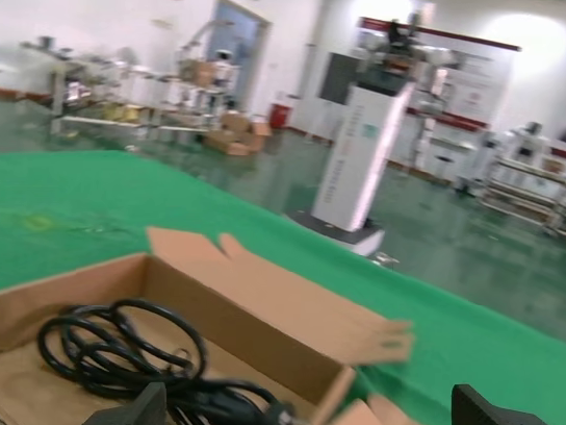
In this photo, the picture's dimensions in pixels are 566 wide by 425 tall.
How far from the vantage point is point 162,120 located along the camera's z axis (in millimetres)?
5082

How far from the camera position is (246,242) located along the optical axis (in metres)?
0.681

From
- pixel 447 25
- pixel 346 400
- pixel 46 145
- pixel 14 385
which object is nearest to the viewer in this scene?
pixel 14 385

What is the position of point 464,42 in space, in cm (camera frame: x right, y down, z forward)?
(248.6, -232.9, 563.5)

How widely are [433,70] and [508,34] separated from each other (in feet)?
13.369

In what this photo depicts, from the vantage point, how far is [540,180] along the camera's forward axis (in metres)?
5.316

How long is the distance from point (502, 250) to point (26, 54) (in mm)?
4972

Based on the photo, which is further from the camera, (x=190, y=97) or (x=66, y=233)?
(x=190, y=97)

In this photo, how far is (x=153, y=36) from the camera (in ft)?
15.721

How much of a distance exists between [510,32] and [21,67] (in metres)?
5.859

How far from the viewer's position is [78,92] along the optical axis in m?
4.257

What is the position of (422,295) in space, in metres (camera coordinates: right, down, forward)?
(0.224, 0.133, 0.651)

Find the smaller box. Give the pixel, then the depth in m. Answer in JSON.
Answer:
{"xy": [246, 317], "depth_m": 0.390}

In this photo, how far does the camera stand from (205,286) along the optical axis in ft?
1.341

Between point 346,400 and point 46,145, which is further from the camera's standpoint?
point 46,145

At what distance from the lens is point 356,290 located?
0.619 meters

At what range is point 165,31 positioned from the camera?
4.887 meters

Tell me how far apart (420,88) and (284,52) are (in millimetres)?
4182
